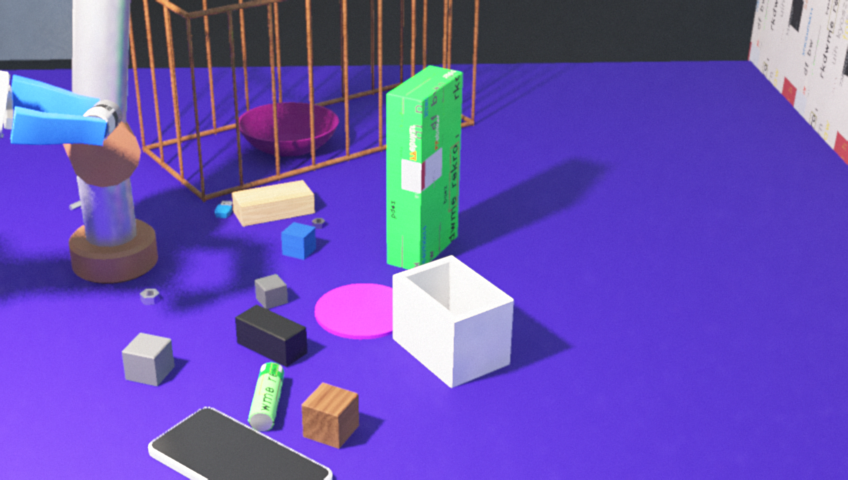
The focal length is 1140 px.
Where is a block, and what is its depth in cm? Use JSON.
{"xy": [271, 335], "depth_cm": 102.2}
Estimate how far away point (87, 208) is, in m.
1.129
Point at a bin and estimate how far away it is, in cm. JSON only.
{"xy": [445, 333], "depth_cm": 98.8}
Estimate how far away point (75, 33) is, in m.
1.054
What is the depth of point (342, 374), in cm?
102.0
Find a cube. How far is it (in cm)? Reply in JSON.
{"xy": [298, 240], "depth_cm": 118.9}
